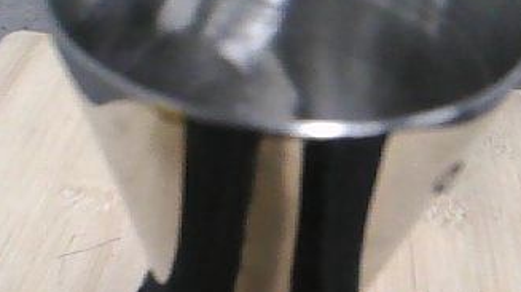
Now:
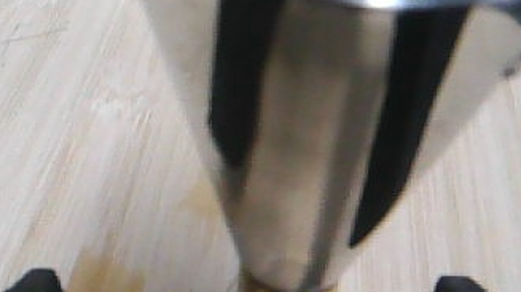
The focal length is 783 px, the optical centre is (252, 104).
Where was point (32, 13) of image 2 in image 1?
[87, 221]
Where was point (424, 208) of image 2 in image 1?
out of view
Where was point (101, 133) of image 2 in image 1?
out of view
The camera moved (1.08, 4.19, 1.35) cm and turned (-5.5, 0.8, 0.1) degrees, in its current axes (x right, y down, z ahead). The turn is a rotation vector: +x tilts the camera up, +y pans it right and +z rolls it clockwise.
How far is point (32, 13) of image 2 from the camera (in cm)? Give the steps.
Match in image 1: (87, 221)
Lens distortion: small
Without the rotation = (87, 221) rotated by (5.5, -0.8, -0.1) degrees = (77, 146)
Shift in y = 146 - 13 = 133 px
Pixels from centre = 146 - 104 = 42 px
Depth = (focal length × move down - pixels from centre × move ahead) / shift = (783 × 4.19 - 42 × 1.35) / 133 = (3280.77 - 56.7) / 133 = 3224.07 / 133 = 24.2 cm
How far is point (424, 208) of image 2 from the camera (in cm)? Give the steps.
Match in image 1: out of view, so can't triangulate
Depth by eye ≈ 19.6 cm
